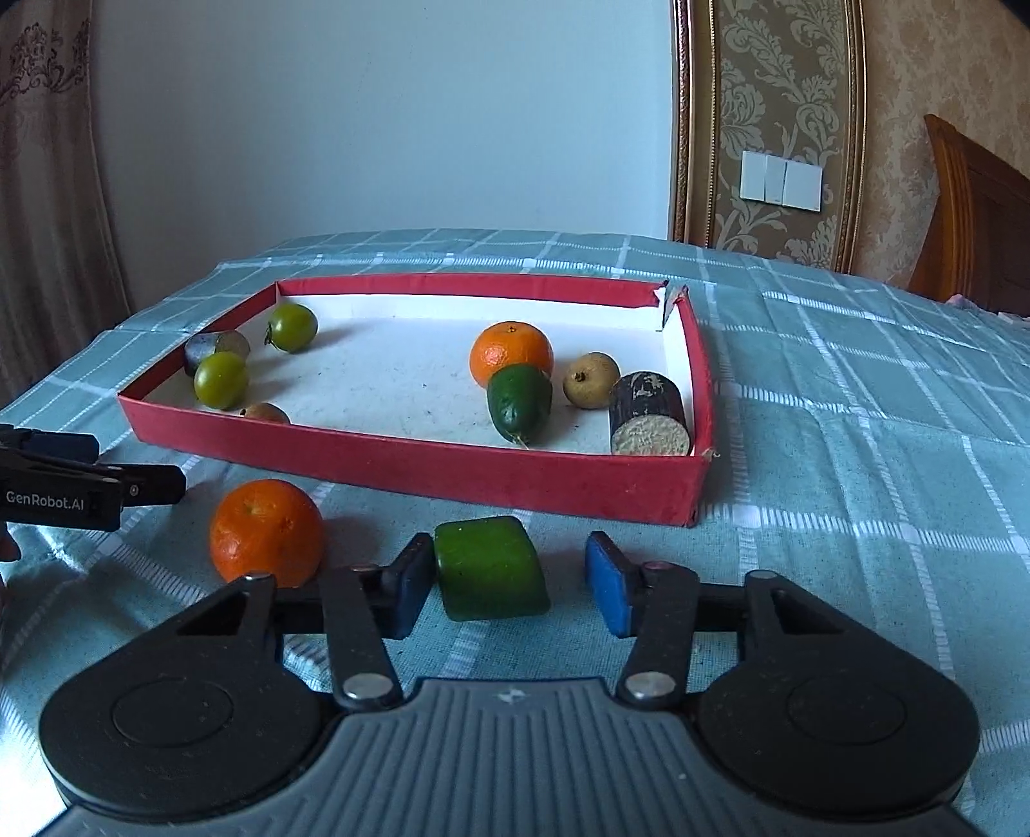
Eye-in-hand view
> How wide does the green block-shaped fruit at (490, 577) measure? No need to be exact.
3 cm or so.
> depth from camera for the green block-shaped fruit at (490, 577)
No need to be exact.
About 12 cm.
